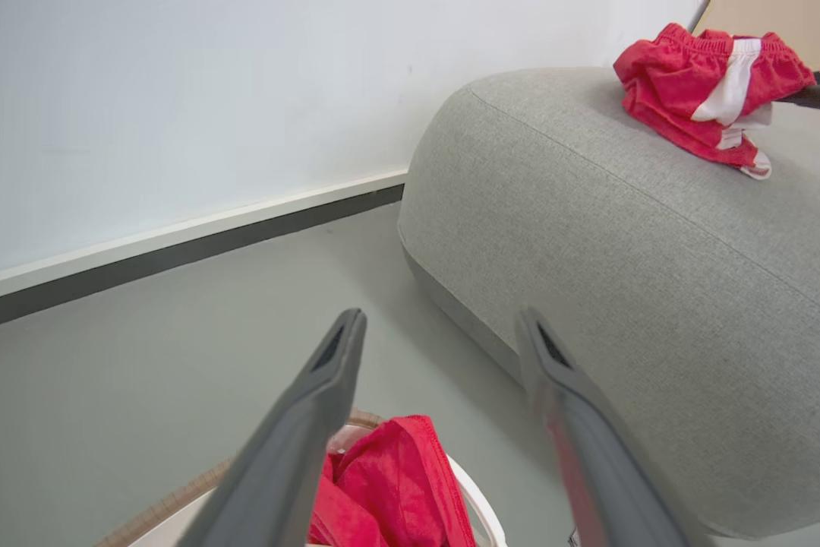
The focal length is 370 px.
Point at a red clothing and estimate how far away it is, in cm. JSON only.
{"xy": [705, 80], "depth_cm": 31.0}
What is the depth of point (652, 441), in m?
0.351
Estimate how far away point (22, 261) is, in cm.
40.0
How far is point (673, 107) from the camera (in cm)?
32.8
